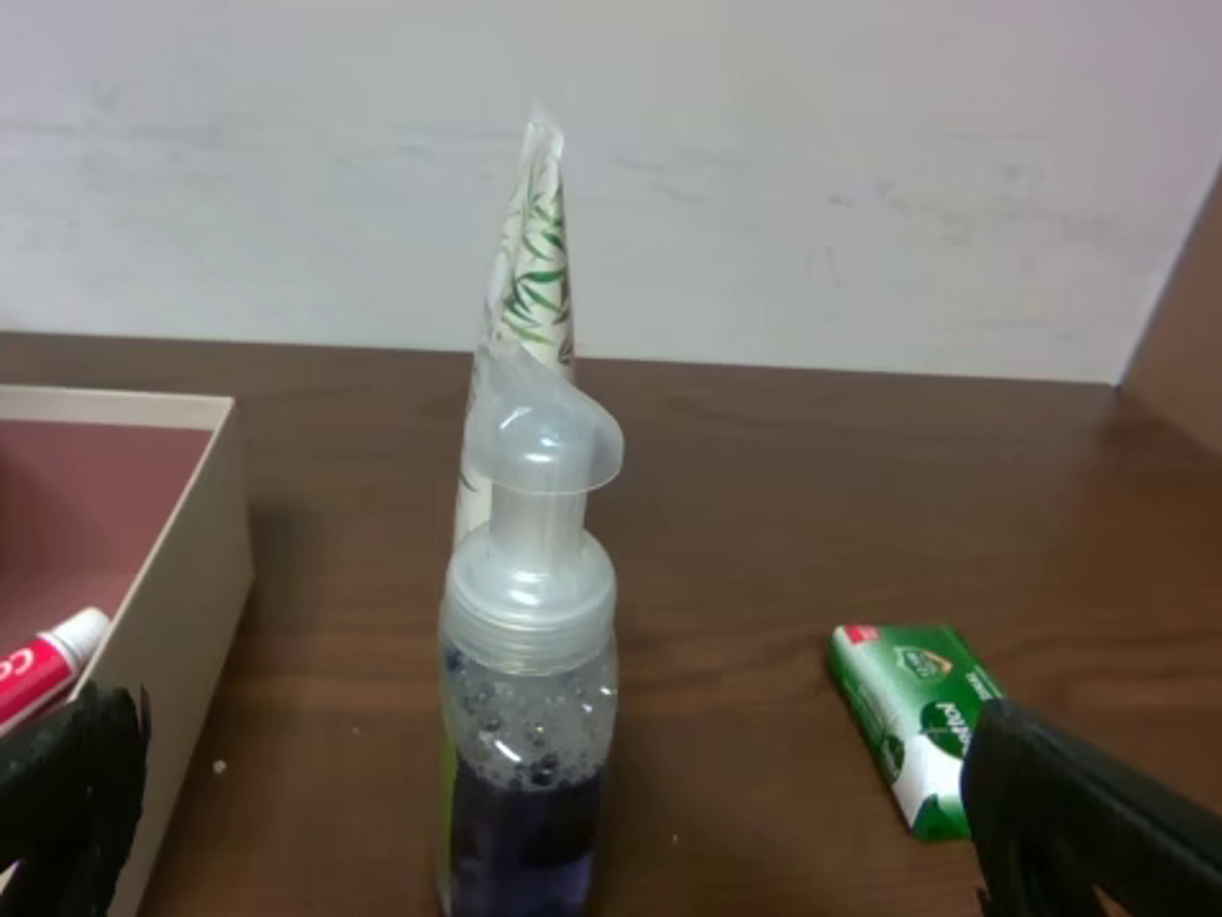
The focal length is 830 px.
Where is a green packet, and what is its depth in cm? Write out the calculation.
Pixel: (913, 680)
Edges: (869, 748), (995, 685)
Size in pixels = sqrt((995 - 869)^2 + (748 - 685)^2) = 141 px
Real size ≈ 5.4 cm
Distance = focal length * real size / size in pixels = 830 * 5.4 / 141 = 31.8 cm
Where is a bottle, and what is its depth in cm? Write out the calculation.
Pixel: (526, 618)
Edges: (441, 633), (610, 636)
Size in pixels = sqrt((610 - 441)^2 + (636 - 633)^2) = 169 px
Real size ≈ 4.0 cm
Distance = focal length * real size / size in pixels = 830 * 4.0 / 169 = 19.6 cm
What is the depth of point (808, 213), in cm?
57.6
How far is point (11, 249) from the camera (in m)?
0.550
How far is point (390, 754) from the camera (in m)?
0.303
